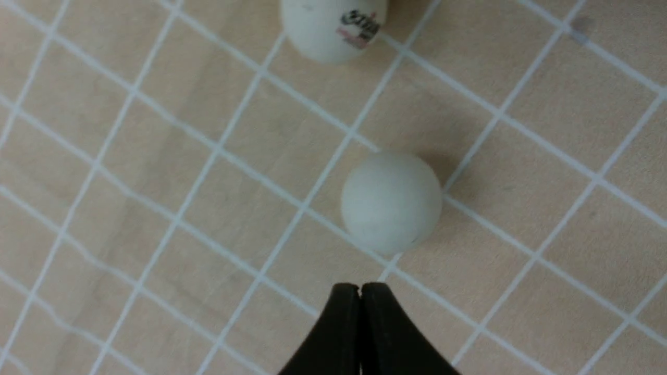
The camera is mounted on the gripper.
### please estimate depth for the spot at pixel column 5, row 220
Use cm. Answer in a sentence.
The estimated depth of the spot at pixel column 5, row 220 from the camera is 24.1 cm.

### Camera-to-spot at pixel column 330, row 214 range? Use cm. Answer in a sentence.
The depth of the spot at pixel column 330, row 214 is 21.4 cm.

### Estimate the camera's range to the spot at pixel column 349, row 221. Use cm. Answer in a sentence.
From the viewpoint of this photo, the spot at pixel column 349, row 221 is 18.3 cm away.

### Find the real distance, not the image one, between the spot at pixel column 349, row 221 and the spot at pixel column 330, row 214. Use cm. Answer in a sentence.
Measured point to point, the spot at pixel column 349, row 221 and the spot at pixel column 330, row 214 are 3.3 cm apart.

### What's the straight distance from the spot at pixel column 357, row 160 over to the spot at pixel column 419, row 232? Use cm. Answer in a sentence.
Measured in 3D, the distance from the spot at pixel column 357, row 160 to the spot at pixel column 419, row 232 is 4.8 cm.

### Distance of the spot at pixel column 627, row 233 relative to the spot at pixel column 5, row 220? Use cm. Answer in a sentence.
In the real scene, the spot at pixel column 5, row 220 and the spot at pixel column 627, row 233 are separated by 29.3 cm, point to point.

